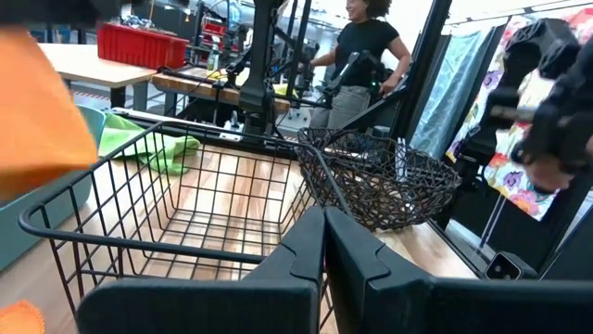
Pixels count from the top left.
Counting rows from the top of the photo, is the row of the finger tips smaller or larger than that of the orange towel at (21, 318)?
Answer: smaller
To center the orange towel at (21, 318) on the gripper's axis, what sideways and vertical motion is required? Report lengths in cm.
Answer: 20.7 to the left and 11.7 down
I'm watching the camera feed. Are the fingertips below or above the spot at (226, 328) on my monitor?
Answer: above
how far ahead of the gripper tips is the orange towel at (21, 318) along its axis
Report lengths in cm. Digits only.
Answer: 6.6
